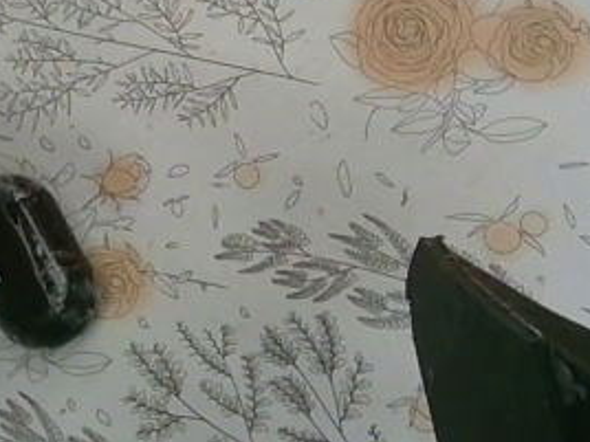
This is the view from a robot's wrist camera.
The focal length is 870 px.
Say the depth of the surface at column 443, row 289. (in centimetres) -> about 14 centimetres
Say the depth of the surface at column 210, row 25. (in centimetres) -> about 32 centimetres
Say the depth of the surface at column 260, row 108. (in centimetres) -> about 31 centimetres
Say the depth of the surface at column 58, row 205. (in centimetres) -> about 32 centimetres
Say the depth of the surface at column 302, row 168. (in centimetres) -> about 31 centimetres
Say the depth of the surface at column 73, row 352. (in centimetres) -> about 32 centimetres
